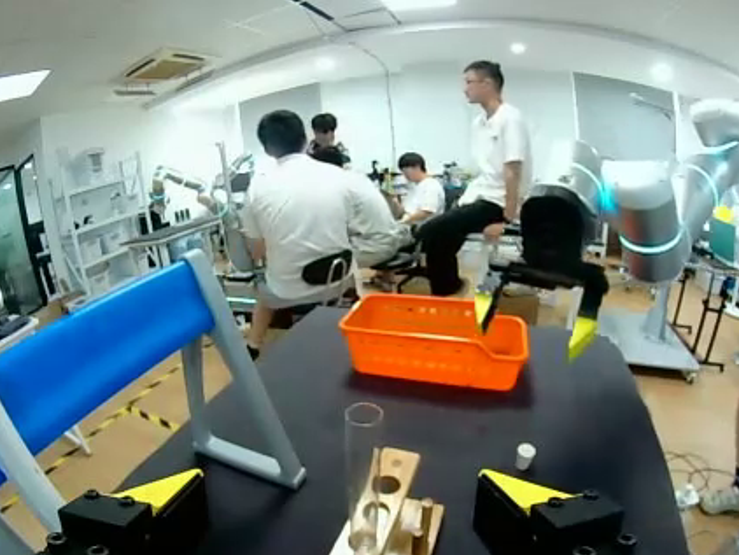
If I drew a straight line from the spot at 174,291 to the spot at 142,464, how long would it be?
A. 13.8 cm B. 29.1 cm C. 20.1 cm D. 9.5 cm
B.
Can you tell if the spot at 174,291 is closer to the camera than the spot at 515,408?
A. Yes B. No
A.
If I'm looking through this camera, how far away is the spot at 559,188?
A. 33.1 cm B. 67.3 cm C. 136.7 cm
A.
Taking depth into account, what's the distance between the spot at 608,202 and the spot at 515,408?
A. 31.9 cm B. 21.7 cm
A.
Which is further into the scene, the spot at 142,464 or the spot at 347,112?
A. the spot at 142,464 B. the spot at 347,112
B.
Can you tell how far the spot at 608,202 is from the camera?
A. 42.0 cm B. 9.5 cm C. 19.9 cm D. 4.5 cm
A.
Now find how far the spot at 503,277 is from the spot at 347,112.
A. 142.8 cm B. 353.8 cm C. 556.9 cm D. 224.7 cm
C.
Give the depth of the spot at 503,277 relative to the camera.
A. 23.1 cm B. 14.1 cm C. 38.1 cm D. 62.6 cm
C.
